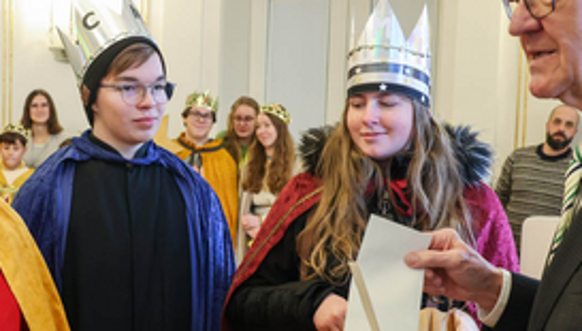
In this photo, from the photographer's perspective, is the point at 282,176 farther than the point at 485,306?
Yes

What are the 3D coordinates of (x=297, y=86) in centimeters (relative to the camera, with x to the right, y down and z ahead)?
(5, -74, 789)

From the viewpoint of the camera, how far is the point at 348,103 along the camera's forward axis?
88.4 inches

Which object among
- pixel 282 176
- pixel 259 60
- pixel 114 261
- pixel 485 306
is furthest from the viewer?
pixel 259 60

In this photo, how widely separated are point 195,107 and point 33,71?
1.99 meters

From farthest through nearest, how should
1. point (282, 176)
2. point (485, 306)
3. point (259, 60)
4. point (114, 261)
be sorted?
point (259, 60), point (282, 176), point (114, 261), point (485, 306)

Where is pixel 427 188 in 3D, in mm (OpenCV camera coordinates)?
(329, 59, 2126)

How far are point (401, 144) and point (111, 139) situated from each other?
79cm

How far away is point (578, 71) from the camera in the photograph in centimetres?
129

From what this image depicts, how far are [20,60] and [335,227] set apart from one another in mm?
6197

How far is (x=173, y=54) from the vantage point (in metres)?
7.44

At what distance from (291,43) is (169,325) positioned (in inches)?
231

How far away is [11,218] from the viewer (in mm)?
1841

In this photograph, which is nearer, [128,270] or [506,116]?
[128,270]

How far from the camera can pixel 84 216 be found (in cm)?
221

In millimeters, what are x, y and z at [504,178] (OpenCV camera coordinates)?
(1427, 91, 5962)

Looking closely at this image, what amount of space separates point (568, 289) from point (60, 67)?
6.95 meters

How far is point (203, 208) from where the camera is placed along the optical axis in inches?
93.6

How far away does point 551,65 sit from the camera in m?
1.32

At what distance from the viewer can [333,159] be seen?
2179 millimetres

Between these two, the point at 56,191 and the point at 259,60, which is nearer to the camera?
the point at 56,191

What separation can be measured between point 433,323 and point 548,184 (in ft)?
13.2

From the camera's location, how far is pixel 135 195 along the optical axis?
7.47ft
